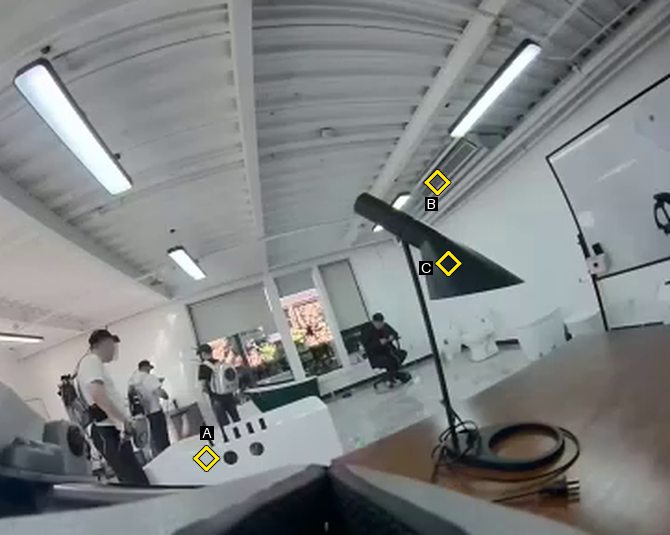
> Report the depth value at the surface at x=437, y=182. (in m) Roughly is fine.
4.0 m
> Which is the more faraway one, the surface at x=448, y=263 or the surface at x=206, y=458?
The surface at x=206, y=458
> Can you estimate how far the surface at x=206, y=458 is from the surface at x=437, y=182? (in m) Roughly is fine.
4.3 m
